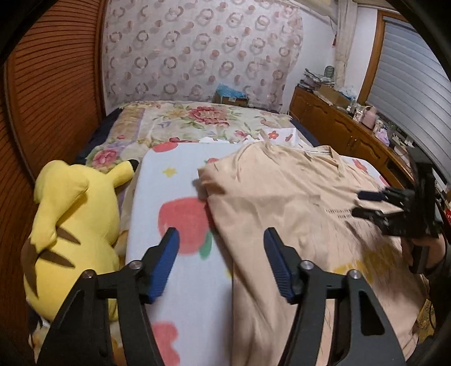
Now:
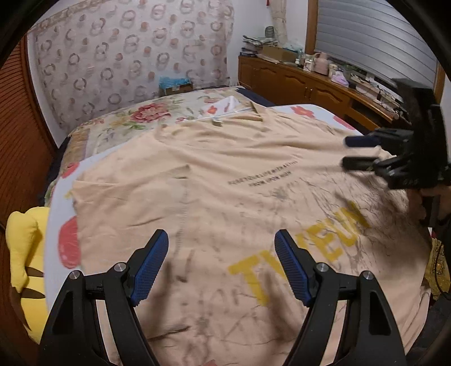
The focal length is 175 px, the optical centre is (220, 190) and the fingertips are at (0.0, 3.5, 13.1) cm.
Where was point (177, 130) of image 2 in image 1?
[280, 152]
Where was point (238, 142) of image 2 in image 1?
[326, 180]
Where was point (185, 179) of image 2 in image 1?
[299, 199]
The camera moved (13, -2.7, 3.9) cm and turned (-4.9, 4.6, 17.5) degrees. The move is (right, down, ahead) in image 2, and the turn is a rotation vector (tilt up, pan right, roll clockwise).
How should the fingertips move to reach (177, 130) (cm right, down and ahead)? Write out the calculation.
Same point in image 1: (280, 152)
Lens distortion: too large to triangulate
Estimated depth ≈ 27.2 cm
Right of the camera ≈ -7.1 cm
Down from the camera ≈ -9.9 cm
From the fingertips = (right, down, depth) - fingertips = (-7.1, -9.9, 27.2) - (0.0, 3.5, 13.1) = (-7.1, -13.4, 14.1) cm
Between the fingers? no
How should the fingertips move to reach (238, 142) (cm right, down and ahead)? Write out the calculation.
Same point in image 1: (326, 180)
Lens distortion: too large to triangulate
Estimated depth ≈ 25.4 cm
Right of the camera ≈ 2.7 cm
Down from the camera ≈ -7.1 cm
From the fingertips = (right, down, depth) - fingertips = (2.7, -7.1, 25.4) - (0.0, 3.5, 13.1) = (2.7, -10.6, 12.3) cm
Between the fingers? no
